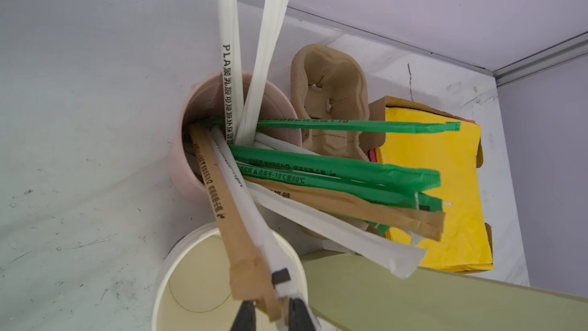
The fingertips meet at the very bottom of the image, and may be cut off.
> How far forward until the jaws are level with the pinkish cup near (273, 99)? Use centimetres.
approx. 15.7 cm
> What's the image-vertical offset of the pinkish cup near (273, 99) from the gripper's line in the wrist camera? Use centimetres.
up by 3.0 cm
